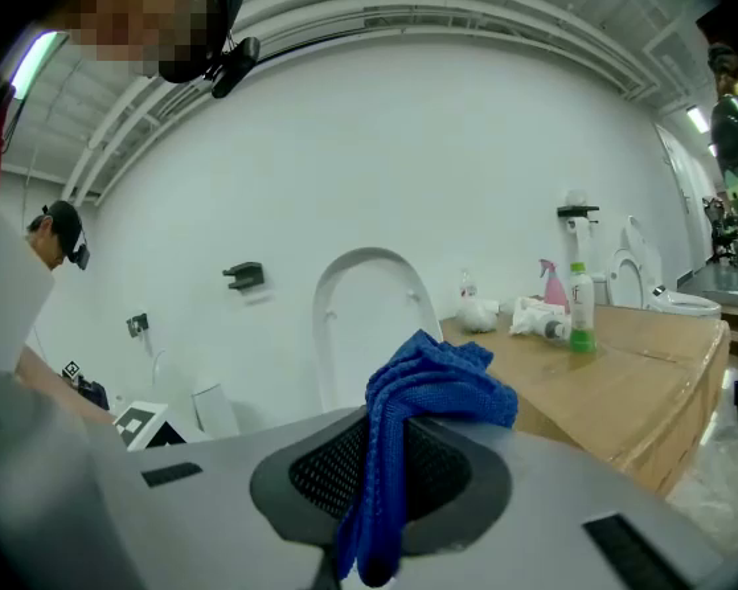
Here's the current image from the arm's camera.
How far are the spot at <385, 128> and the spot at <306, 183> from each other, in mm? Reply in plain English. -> I get 512 millimetres.
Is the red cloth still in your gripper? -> There is a cloth in my gripper, but it is blue, not red.
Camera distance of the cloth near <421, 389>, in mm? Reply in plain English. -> 91 millimetres.
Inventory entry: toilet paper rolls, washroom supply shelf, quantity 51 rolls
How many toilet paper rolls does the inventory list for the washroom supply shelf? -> 51 rolls
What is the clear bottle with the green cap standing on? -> It is standing on a brown cardboard surface that looks like a large box.
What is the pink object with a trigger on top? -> It is a spray bottle.
